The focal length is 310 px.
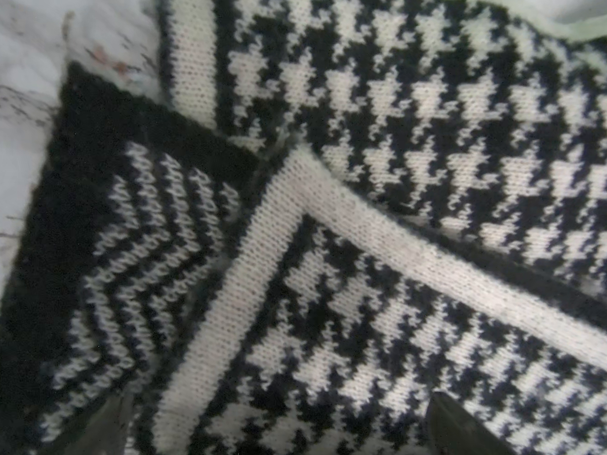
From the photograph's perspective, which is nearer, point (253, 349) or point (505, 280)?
point (253, 349)

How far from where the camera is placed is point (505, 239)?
0.137 meters

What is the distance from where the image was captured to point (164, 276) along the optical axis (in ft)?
0.337

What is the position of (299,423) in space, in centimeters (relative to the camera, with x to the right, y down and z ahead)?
(-0.2, 7.1, 11.9)

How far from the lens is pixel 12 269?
8.7cm

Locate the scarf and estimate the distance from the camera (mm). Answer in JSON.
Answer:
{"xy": [445, 141], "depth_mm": 126}

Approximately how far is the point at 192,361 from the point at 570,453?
183 millimetres

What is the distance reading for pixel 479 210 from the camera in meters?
0.132

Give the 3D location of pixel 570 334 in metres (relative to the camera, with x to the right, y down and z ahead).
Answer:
(0.113, 0.043, 0.145)

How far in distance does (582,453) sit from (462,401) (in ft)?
0.264

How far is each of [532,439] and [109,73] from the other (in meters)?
0.222

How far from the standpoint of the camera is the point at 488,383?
0.455 ft

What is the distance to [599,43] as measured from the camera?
0.143m

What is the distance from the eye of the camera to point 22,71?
84mm

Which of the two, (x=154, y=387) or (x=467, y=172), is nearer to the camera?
(x=154, y=387)

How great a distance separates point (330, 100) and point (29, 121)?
99 millimetres

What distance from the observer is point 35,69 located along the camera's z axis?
8.5 centimetres
